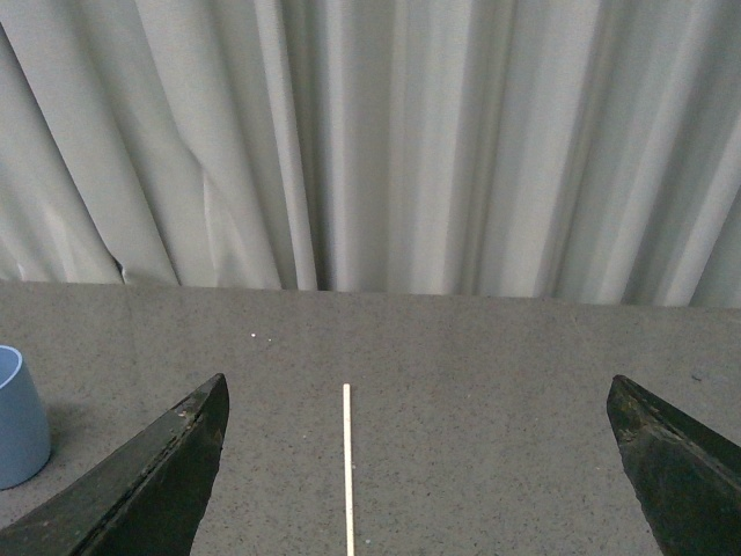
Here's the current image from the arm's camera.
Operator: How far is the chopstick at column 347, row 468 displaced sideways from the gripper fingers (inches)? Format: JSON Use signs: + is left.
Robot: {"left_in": 1.2}
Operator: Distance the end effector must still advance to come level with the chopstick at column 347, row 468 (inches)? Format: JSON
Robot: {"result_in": 7.8}
